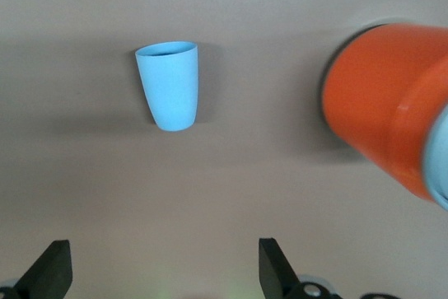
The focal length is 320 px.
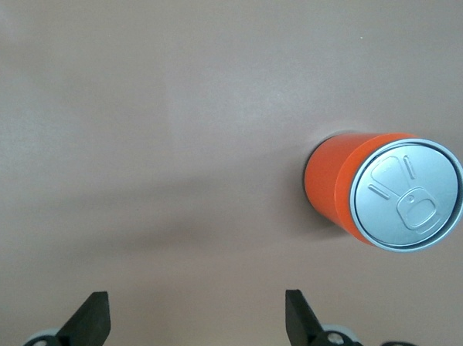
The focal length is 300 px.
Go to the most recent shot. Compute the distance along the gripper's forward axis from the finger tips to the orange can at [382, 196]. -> 263 millimeters
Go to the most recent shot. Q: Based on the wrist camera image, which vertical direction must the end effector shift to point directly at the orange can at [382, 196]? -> up
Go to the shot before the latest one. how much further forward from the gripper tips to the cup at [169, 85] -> 234 millimeters
